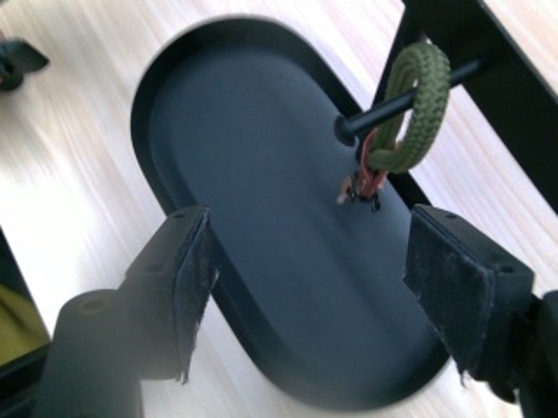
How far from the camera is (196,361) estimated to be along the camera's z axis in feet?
0.901

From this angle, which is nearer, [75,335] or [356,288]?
[75,335]

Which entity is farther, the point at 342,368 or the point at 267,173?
the point at 267,173

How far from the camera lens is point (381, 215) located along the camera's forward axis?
27.5 centimetres

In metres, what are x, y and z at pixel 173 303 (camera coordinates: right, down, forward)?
(-0.020, 0.018, 0.071)

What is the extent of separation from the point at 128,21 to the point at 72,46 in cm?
5.3

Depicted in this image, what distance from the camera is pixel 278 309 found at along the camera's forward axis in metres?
0.273

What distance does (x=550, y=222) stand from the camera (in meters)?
0.267

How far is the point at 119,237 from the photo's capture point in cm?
29.3

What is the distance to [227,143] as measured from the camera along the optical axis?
0.294 meters

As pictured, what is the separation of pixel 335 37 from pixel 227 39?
8.6 cm

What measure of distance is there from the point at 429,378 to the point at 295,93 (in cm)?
22.0

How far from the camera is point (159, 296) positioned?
2.74 inches

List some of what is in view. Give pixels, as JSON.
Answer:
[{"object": "peg", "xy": [405, 100]}]

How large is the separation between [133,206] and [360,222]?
0.175 meters

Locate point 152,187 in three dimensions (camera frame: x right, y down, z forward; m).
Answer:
(-0.092, -0.016, 0.276)

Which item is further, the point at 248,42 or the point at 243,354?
the point at 248,42

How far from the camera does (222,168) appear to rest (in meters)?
0.292
